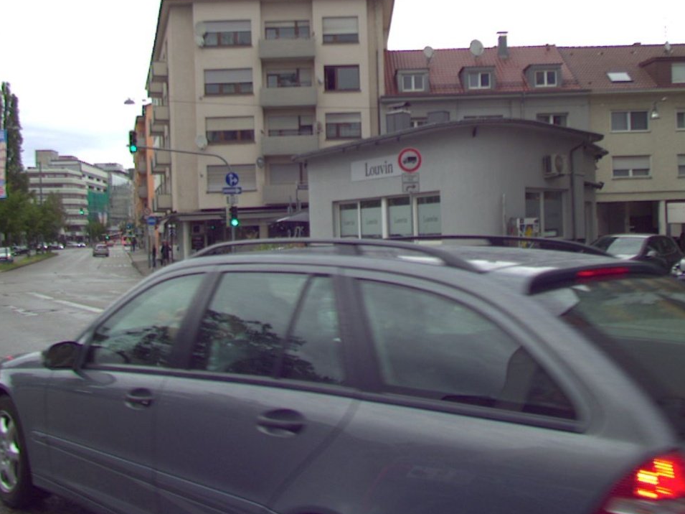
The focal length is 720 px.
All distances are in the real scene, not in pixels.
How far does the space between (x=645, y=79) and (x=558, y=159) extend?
98.1 feet

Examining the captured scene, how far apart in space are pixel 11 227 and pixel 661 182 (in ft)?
159

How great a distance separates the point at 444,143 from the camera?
18570mm

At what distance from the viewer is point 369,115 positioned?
43668 millimetres

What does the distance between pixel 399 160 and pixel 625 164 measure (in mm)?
30960

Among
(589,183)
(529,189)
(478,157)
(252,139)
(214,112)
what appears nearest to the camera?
(478,157)

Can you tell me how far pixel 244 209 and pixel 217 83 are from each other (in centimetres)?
764

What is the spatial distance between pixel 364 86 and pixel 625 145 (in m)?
16.3

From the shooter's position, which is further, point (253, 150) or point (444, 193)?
point (253, 150)

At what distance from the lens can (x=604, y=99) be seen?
43336 millimetres

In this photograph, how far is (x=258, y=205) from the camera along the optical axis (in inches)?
1706

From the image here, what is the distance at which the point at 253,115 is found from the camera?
4312cm

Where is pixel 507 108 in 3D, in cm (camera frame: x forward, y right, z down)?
(4339, 1012, -882)

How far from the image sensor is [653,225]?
158 ft

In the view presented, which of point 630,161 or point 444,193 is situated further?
point 630,161

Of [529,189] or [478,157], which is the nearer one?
[478,157]

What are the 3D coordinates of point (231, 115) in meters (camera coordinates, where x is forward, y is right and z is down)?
(43.12, -6.71, -8.39)

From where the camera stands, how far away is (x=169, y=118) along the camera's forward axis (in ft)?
149

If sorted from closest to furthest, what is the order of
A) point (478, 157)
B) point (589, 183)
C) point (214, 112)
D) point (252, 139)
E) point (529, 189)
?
point (478, 157)
point (529, 189)
point (589, 183)
point (214, 112)
point (252, 139)

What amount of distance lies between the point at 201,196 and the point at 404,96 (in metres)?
13.8

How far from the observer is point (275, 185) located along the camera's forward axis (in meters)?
43.9

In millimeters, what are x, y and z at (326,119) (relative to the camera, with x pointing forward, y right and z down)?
(43249, -972, -8121)

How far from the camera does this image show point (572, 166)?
68.4 ft
